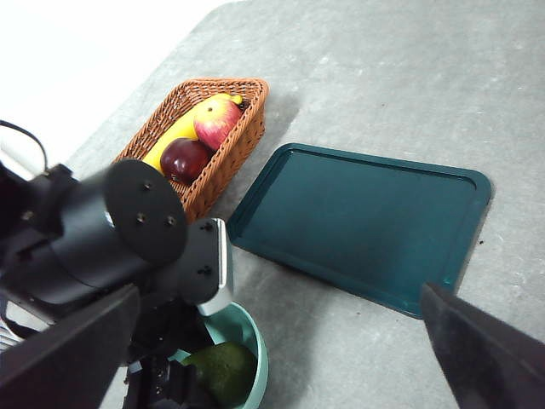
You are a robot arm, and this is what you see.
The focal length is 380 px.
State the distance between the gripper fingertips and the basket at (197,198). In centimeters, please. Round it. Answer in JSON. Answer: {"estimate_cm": 38}
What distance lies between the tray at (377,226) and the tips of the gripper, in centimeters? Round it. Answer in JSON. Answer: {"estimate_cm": 29}
